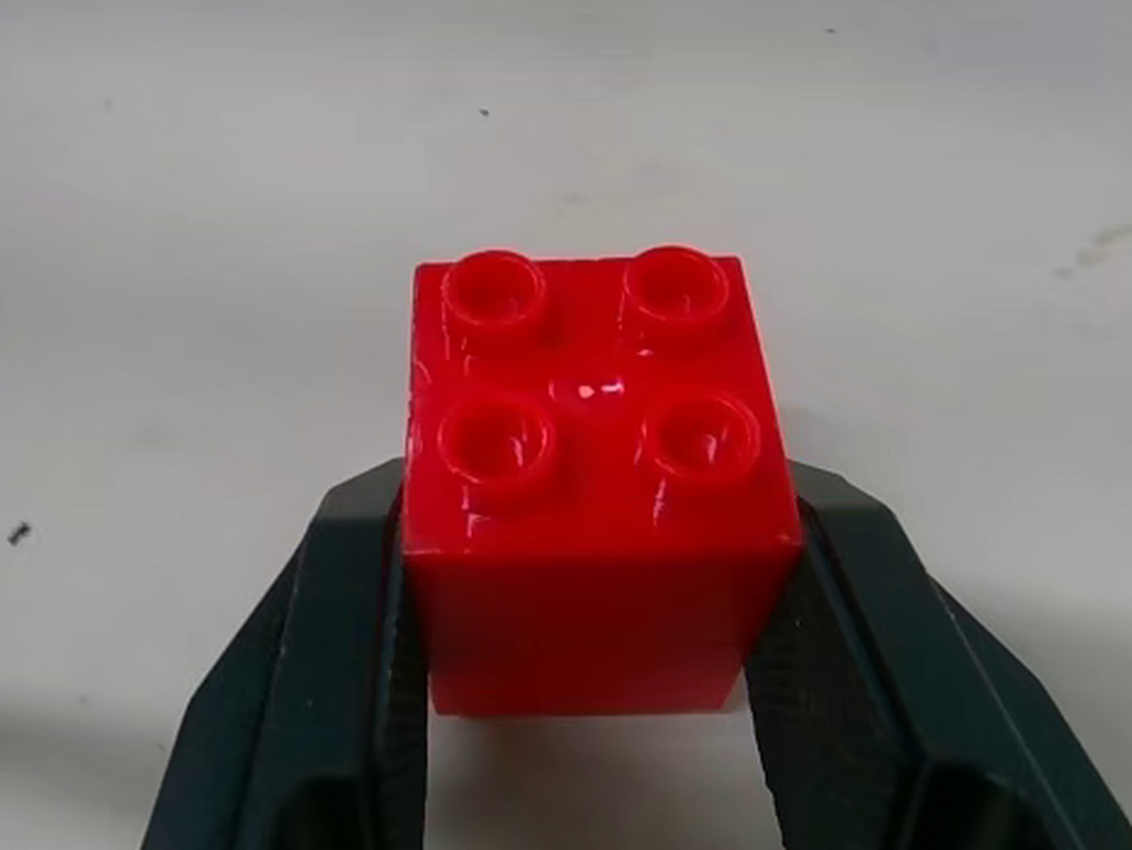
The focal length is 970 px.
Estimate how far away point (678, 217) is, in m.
0.131
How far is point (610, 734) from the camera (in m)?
0.094
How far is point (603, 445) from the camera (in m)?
0.077
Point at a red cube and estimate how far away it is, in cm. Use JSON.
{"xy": [603, 523], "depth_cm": 7.3}
